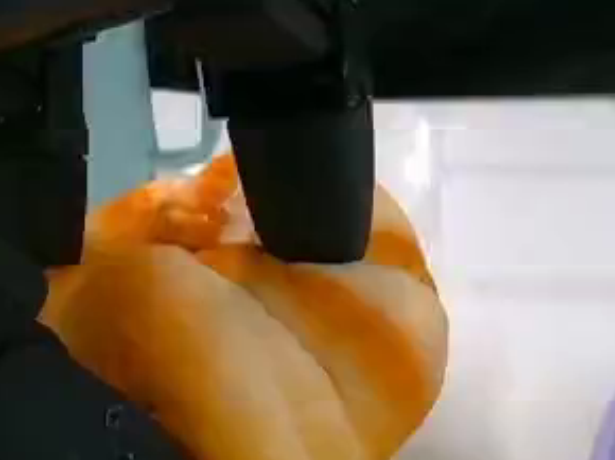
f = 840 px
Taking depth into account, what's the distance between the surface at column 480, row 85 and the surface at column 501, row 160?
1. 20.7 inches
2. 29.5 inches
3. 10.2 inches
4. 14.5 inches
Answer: 3
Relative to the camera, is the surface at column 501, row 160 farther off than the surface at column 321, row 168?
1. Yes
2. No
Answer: 1
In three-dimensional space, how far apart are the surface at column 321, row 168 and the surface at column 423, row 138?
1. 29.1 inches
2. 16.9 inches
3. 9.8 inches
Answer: 3
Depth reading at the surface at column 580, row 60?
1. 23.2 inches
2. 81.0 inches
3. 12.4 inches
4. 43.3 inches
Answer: 1
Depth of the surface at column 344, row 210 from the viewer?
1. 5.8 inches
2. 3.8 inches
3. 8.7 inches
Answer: 1
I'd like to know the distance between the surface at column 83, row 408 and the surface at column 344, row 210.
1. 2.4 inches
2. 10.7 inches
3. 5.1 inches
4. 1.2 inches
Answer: 1
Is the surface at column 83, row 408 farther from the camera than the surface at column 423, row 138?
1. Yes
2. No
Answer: 2
